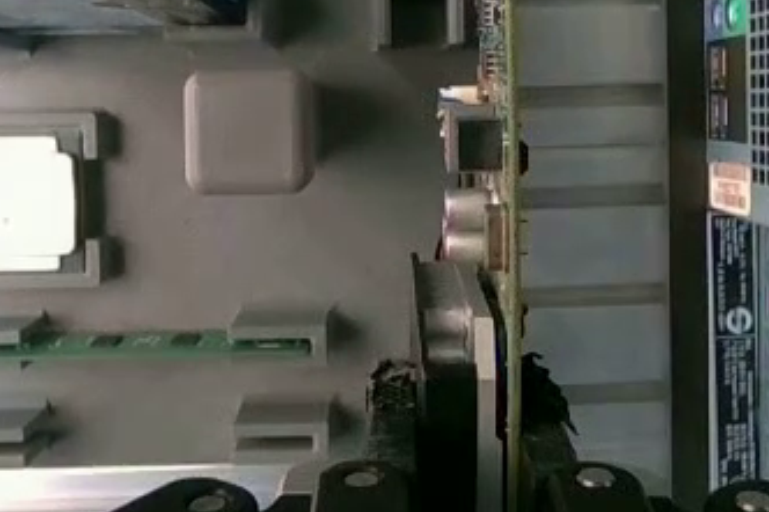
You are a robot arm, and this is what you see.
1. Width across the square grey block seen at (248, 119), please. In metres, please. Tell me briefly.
The square grey block seen at (248, 119) has a width of 0.029 m.
